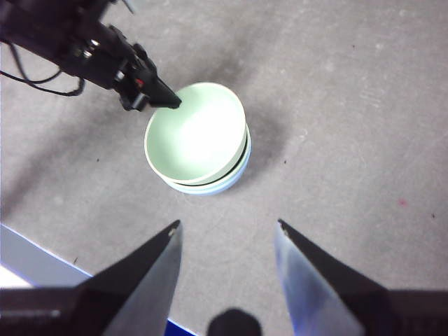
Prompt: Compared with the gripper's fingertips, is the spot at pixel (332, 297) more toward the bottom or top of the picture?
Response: bottom

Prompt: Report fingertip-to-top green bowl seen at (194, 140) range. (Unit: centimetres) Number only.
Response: 31.3

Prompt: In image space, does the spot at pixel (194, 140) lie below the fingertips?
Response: no

